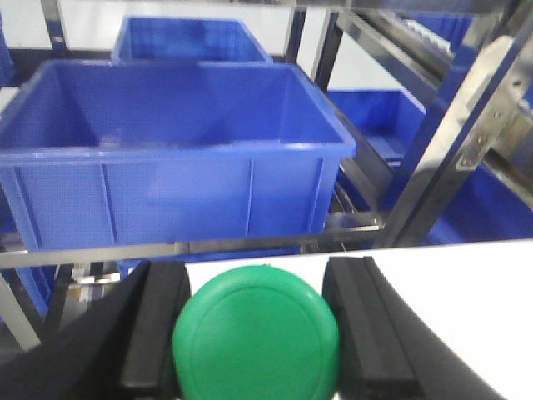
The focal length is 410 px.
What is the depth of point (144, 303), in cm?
9.9
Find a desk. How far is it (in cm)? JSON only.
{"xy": [466, 284], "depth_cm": 57.6}
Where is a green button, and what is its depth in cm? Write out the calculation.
Position in the image: (256, 334)
Edge pixels: (174, 332), (338, 332)
Span in pixels = 338 - 174 = 164 px
True span ≈ 3.7 cm
Distance from the camera = focal length · true span / span in pixels = 410 · 3.7 / 164 = 9.2 cm
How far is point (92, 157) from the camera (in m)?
0.497
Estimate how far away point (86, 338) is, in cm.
8.0
